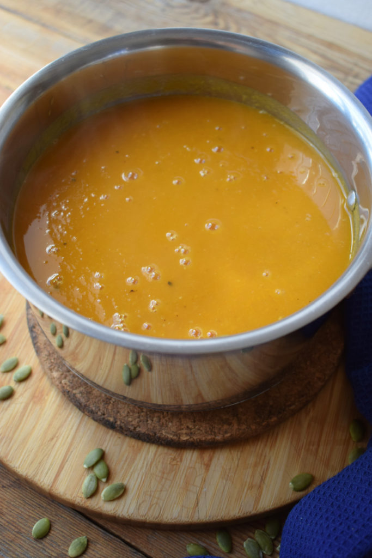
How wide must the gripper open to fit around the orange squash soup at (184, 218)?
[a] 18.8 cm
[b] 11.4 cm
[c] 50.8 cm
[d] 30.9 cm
[a]
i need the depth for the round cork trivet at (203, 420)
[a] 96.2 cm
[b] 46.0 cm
[b]
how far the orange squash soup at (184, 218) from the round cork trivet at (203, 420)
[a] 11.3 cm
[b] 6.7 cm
[a]
